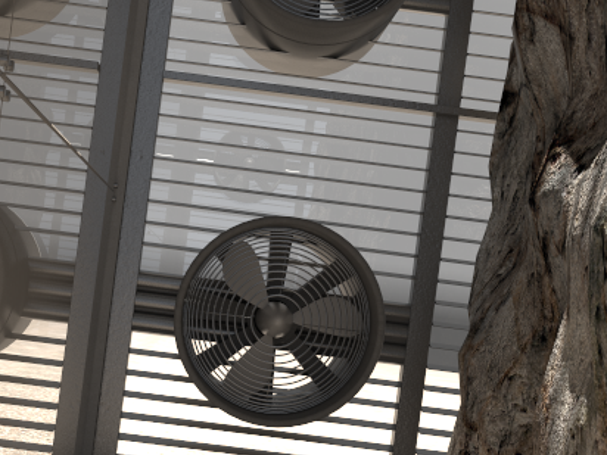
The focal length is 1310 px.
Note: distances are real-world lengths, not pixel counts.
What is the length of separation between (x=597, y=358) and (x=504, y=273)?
291 cm

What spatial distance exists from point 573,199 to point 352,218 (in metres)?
4.24

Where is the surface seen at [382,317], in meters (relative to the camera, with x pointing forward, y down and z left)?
(9.92, 0.68, -0.59)

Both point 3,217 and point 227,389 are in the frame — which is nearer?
point 3,217

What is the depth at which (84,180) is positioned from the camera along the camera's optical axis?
844 centimetres

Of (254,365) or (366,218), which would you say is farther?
(366,218)

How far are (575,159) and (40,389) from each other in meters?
3.32

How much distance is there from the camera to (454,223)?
37.8ft

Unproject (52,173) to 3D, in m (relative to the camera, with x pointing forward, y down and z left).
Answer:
(6.77, -0.28, 1.31)

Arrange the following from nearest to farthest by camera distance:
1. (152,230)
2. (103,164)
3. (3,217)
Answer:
(3,217) → (103,164) → (152,230)

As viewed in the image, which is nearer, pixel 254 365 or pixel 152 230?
pixel 254 365

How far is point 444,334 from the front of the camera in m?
11.5

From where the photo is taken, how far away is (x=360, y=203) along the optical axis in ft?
37.3

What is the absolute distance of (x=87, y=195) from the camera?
8744 millimetres

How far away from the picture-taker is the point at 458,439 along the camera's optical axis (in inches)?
338

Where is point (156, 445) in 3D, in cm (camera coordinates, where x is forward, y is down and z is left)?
(1123, 190, 127)

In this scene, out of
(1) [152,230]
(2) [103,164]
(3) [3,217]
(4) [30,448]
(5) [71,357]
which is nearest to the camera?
(3) [3,217]

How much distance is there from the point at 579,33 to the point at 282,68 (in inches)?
157

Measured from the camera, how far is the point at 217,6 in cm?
1144

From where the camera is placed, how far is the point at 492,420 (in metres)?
8.23

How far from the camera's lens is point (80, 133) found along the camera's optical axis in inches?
309

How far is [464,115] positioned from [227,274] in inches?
99.3

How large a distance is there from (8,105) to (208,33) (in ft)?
20.9
